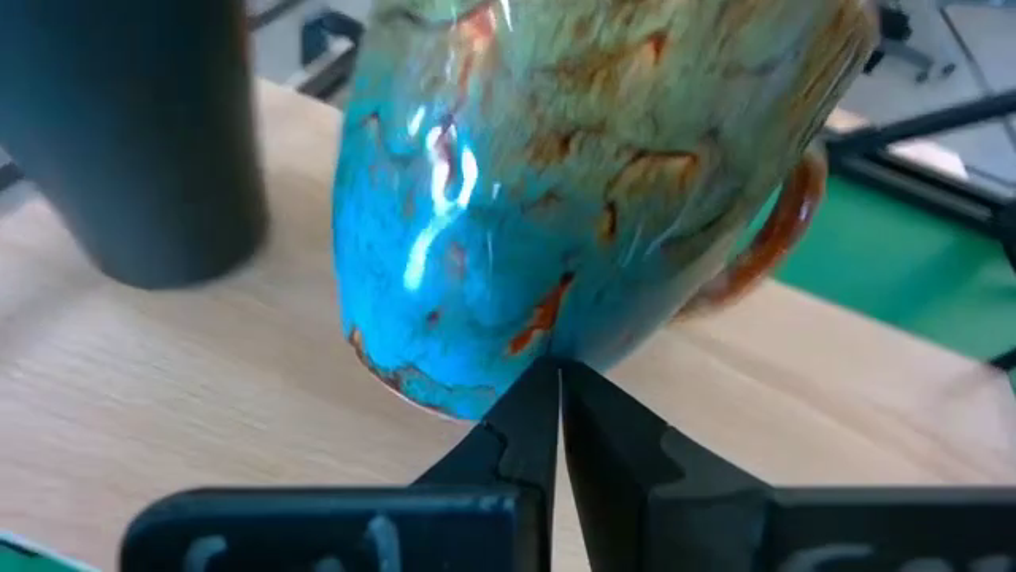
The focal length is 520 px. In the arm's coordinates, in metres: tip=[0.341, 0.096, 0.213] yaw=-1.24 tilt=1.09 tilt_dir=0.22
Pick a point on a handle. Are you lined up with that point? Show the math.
Handle: pixel (802, 193)
Spot straight below the gripper: (559, 381)
Gap right in the image ≈ 0.051 m
Gap up in the image ≈ 0.037 m
Image right, in the arm's axes = (cos(yaw), sin(yaw)) = (cos(-1.24), sin(-1.24)) = (0.325, -0.946)
Image up, in the arm's axes = (-sin(yaw), cos(yaw)) = (0.946, 0.325)
Move = gap right × image right + gap up × image up = 0.051 × (0.325, -0.946) + 0.037 × (0.946, 0.325) = (0.052, -0.036) m
Goal = tip + move = (0.341, 0.096) + (0.052, -0.036) = (0.393, 0.060) m
Length of the move = √(0.052² + (-0.036)²) = 0.063 m
Lined up (within 0.02 m)? 0.063 ≥ 0.02, so no
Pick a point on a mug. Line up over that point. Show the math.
Mug: pixel (577, 134)
Spot straight below the gripper: (559, 381)
Gap right in the image ≈ -0.011 m (as if seen from straight overhead; perspective puts the point's pixel right of the landing spot)
Gap up in the image ≈ 0.012 m
Image right, in the arm's axes = (cos(yaw), sin(yaw)) = (cos(-1.24), sin(-1.24)) = (0.325, -0.946)
Image up, in the arm's axes = (-sin(yaw), cos(yaw)) = (0.946, 0.325)
Move = gap right × image right + gap up × image up = -0.011 × (0.325, -0.946) + 0.012 × (0.946, 0.325) = (0.008, 0.014) m
Goal = tip + move = (0.341, 0.096) + (0.008, 0.014) = (0.349, 0.110) m
Length of the move = √(0.008² + 0.014²) = 0.016 m
Lined up already (within 0.02 m)? 0.016 < 0.02, so yes
